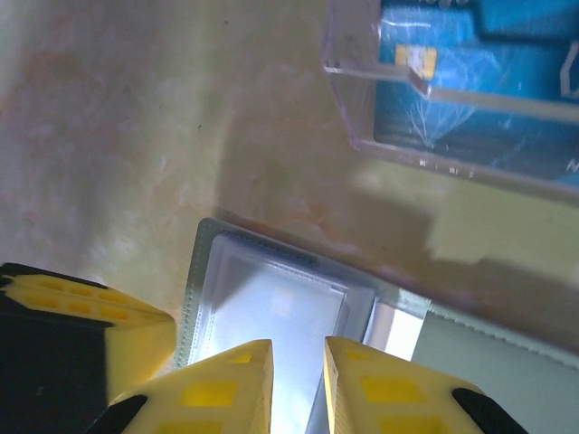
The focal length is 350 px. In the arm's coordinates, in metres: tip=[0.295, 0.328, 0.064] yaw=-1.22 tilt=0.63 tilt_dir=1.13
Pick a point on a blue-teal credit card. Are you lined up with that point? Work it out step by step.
Blue-teal credit card: pixel (470, 80)
Where the gripper would land if lowered straight down: (345, 319)
Offset right in the image: about 0.042 m
Offset up in the image: about 0.071 m
Image right, in the arm's axes = (cos(yaw), sin(yaw)) = (cos(-1.22), sin(-1.22)) = (0.344, -0.939)
Image up, in the arm's axes = (-sin(yaw), cos(yaw)) = (0.939, 0.344)
Move = offset right * image right + offset up * image up = 0.042 * (0.344, -0.939) + 0.071 * (0.939, 0.344) = (0.081, -0.015) m
Target = tip + move = (0.295, 0.328) + (0.081, -0.015) = (0.376, 0.313) m
Length of the move = sqrt(0.081^2 + (-0.015)^2) = 0.082 m
Lined up (within 0.02 m)? 0.082 >= 0.02, so no
